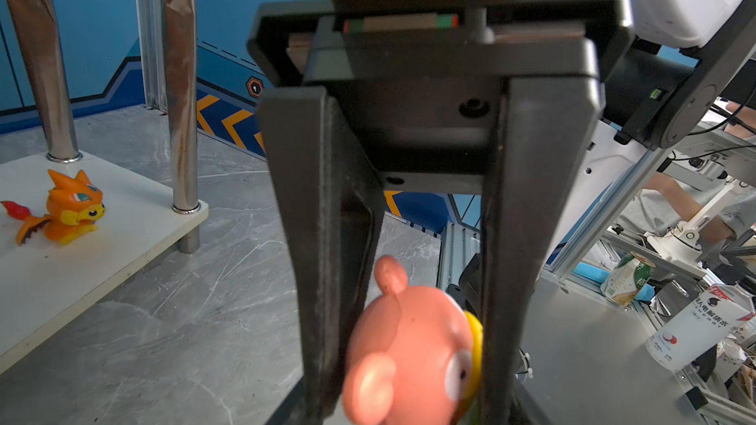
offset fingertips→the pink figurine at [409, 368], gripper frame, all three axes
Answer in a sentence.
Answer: I'd say 0.1 cm right, 2.1 cm up and 1.0 cm back.
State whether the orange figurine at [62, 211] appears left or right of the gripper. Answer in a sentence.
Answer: It's left for the orange figurine at [62, 211].
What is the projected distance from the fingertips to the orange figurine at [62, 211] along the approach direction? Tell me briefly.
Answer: 18.9 cm or so.
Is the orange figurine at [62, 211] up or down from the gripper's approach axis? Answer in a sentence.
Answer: To aim directly at the orange figurine at [62, 211], the end effector must shift, in its own frame, down.
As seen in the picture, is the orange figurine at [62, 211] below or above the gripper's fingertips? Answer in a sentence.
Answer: The orange figurine at [62, 211] appears above the gripper's fingertips in the picture.
